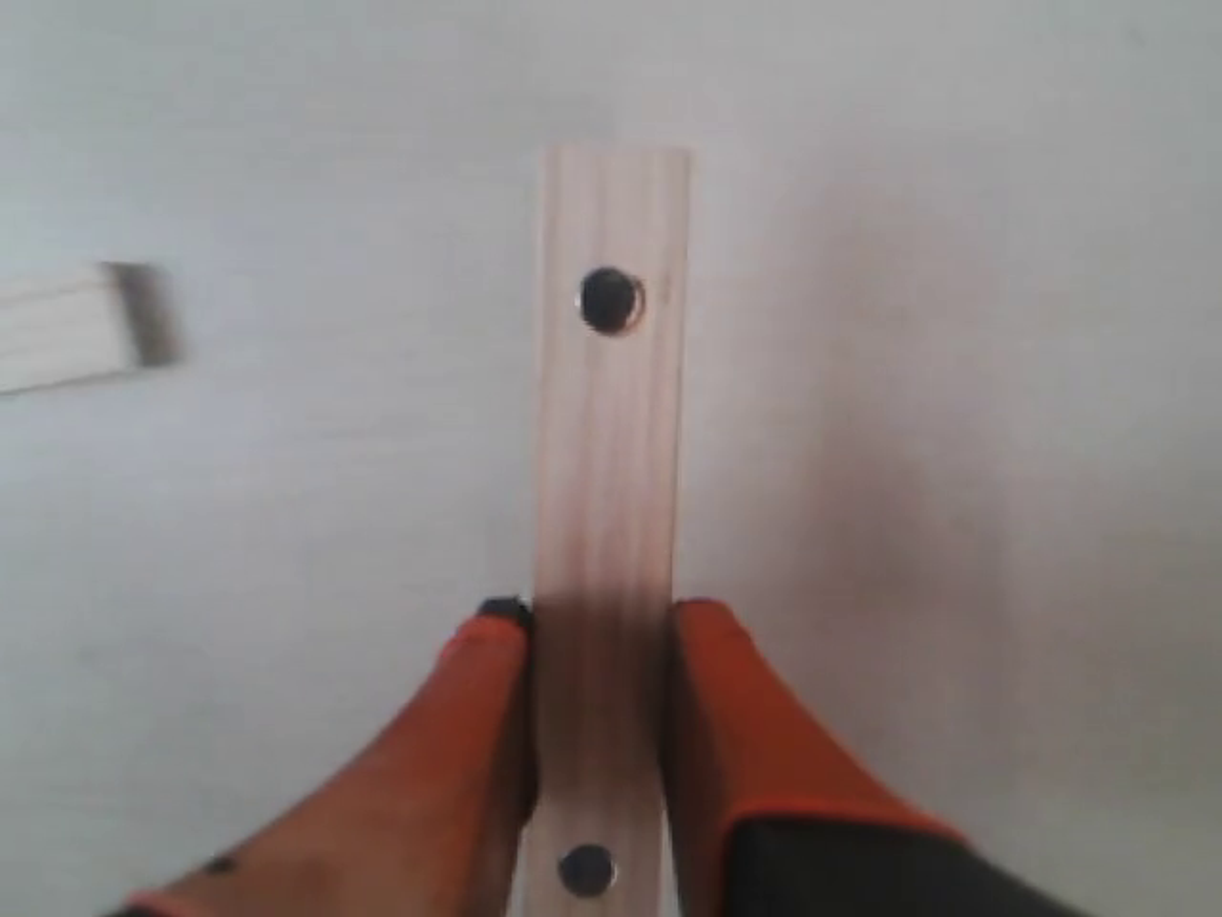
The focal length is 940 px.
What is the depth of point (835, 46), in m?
0.143
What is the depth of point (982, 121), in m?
0.143
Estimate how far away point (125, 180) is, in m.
0.153
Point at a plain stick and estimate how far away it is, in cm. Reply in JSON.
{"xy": [77, 331], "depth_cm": 15.8}
